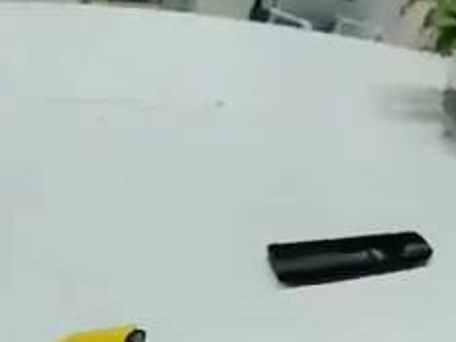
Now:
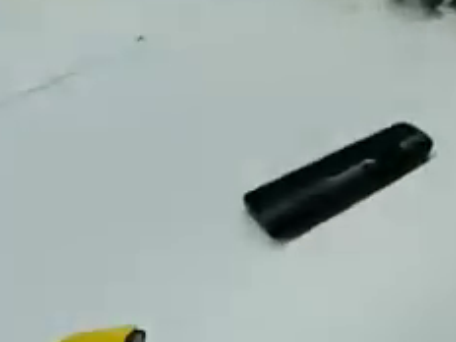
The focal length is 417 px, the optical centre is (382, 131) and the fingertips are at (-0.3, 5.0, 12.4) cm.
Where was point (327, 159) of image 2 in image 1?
[341, 240]
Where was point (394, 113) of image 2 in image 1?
[409, 222]
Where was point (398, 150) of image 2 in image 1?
[402, 251]
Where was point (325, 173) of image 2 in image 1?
[337, 250]
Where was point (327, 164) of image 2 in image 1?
[341, 243]
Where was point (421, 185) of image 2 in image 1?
[414, 281]
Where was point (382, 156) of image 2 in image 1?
[387, 251]
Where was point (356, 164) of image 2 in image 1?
[364, 250]
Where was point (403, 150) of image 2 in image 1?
[406, 252]
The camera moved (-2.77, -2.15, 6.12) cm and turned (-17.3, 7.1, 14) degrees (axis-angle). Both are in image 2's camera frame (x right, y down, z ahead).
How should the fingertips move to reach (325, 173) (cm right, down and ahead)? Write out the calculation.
Match in image 1: (337, 250)
Lens distortion: too large to triangulate
Estimated depth ≈ 28.1 cm
Right of the camera = (x − centre x) × depth ÷ focal length = (325 − 382) × 28.1 ÷ 417 = -3.8 cm
Down from the camera = (y − centre y) × depth ÷ focal length = (173 − 131) × 28.1 ÷ 417 = 2.8 cm
From the fingertips = (right, down, depth) − fingertips = (-3.8, 2.8, 28.1) − (-0.3, 5.0, 12.4) = (-3.5, -2.2, 15.7) cm
Would the fingertips close on that exact spot? no
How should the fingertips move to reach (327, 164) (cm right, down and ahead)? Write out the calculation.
Match in image 1: (341, 243)
Lens distortion: too large to triangulate
Estimated depth ≈ 28.8 cm
Right of the camera = (x − centre x) × depth ÷ focal length = (327 − 382) × 28.8 ÷ 417 = -3.8 cm
Down from the camera = (y − centre y) × depth ÷ focal length = (164 − 131) × 28.8 ÷ 417 = 2.3 cm
From the fingertips = (right, down, depth) − fingertips = (-3.8, 2.3, 28.8) − (-0.3, 5.0, 12.4) = (-3.5, -2.7, 16.4) cm
Would the fingertips close on that exact spot? no
